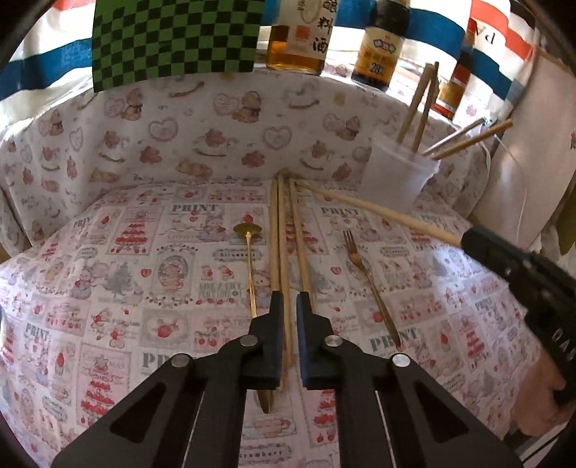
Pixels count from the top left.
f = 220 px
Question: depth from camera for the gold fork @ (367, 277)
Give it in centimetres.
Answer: Looks like 20.6 centimetres.

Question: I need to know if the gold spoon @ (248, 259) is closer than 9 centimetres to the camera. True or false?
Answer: false

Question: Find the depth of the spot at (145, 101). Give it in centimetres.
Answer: 16.6 centimetres.

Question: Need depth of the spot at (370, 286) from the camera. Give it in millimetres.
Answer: 199 millimetres.

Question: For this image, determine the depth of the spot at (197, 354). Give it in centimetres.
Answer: The spot at (197, 354) sits about 13.3 centimetres away.

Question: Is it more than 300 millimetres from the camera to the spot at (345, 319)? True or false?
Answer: false

